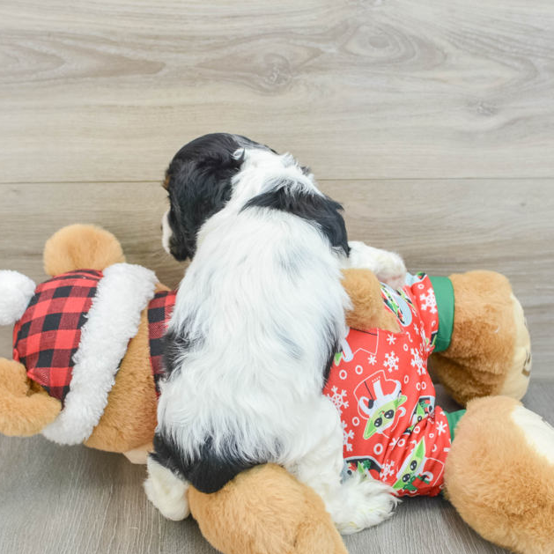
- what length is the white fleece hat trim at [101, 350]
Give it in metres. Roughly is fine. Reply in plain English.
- Roughly 0.16 meters.
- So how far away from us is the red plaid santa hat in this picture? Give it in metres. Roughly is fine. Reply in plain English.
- It's roughly 0.52 meters from the lens.
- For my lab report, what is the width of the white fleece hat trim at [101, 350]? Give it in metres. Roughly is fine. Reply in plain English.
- About 0.04 meters across.
